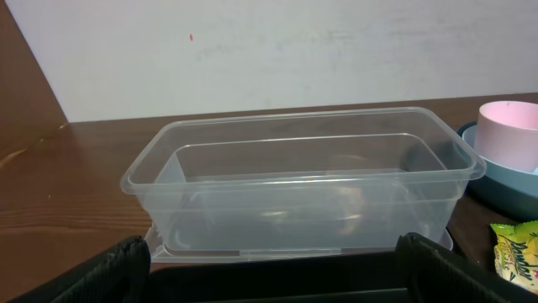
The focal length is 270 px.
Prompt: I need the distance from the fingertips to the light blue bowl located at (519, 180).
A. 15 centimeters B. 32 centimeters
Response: B

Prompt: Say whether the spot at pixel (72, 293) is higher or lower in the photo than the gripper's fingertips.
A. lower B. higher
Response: A

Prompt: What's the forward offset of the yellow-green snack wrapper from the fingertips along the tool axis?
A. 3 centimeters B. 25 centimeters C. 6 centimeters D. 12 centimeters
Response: D

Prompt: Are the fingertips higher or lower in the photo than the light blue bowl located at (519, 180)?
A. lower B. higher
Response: A

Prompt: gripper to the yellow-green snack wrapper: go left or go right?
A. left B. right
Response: B

